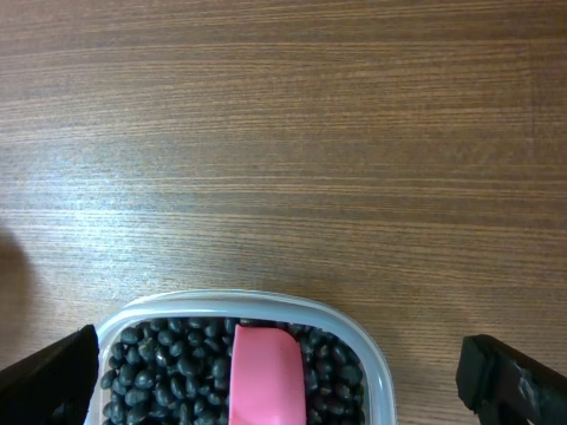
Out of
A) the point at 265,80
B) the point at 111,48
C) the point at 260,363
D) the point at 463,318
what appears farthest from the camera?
the point at 111,48

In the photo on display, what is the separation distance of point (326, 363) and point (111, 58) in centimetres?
27.7

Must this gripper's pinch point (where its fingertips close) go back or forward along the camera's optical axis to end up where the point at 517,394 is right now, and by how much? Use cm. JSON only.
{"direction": "back", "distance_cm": 1.9}

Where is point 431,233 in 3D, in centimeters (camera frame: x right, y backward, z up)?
(9.3, -24.0, -1.3)

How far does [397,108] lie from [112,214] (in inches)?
8.64

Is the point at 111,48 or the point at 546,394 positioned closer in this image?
the point at 546,394

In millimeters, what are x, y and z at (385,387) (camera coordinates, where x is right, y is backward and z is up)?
(46, -171, -79)

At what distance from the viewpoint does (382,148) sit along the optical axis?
251mm

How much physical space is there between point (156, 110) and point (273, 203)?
0.386ft

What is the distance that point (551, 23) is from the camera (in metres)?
0.236

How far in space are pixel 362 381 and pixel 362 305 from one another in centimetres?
5.0

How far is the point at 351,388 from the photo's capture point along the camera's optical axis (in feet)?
0.671

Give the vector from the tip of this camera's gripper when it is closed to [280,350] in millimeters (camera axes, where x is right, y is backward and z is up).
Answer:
(-2, -101, -36)

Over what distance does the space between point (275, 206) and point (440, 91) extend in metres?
0.131

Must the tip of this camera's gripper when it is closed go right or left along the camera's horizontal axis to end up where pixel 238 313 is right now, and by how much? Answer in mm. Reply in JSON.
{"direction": "left", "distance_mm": 23}

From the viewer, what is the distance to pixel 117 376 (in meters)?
0.204

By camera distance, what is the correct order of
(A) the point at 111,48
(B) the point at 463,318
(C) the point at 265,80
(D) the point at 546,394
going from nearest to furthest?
(D) the point at 546,394 < (B) the point at 463,318 < (C) the point at 265,80 < (A) the point at 111,48

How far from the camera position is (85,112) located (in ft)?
0.996

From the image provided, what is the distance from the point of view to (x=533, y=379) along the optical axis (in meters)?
0.071

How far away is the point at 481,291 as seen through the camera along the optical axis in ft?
0.755

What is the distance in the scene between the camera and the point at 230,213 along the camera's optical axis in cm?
26.9

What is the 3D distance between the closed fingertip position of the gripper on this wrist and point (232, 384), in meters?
0.102

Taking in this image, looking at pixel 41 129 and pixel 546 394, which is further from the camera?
pixel 41 129

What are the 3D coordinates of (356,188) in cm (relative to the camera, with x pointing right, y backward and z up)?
(4.8, -25.2, 1.6)

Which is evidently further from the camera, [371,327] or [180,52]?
[180,52]

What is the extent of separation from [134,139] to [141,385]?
17.8 centimetres

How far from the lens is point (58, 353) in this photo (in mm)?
79
